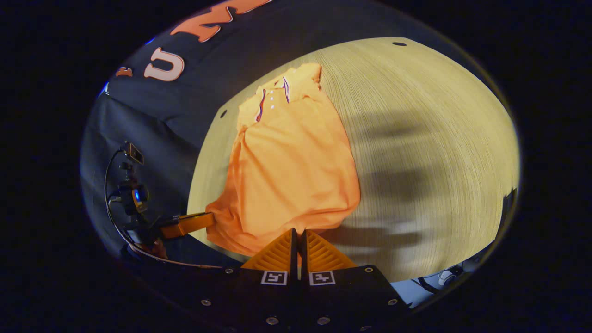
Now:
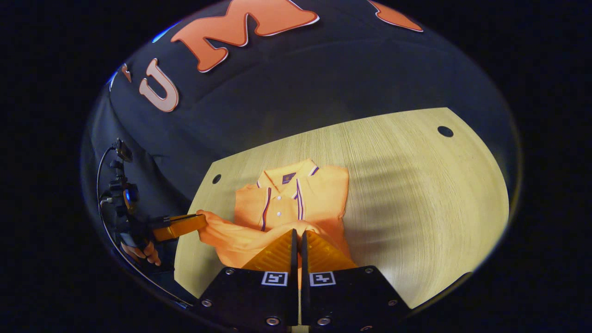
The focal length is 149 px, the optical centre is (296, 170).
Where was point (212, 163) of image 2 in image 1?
[217, 110]
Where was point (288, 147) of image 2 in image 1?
[277, 74]
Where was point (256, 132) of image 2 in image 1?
[251, 71]
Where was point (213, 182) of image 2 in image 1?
[221, 118]
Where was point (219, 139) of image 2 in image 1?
[221, 86]
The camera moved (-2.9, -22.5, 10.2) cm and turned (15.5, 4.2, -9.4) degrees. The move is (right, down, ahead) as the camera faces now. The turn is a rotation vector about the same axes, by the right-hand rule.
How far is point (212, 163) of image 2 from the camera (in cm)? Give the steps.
In image 1: (217, 110)
Lens distortion: too large to triangulate
Depth by eye ≈ 68.7 cm
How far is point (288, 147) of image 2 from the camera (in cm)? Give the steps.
In image 1: (277, 74)
Lens distortion: too large to triangulate
Depth by eye ≈ 48.3 cm
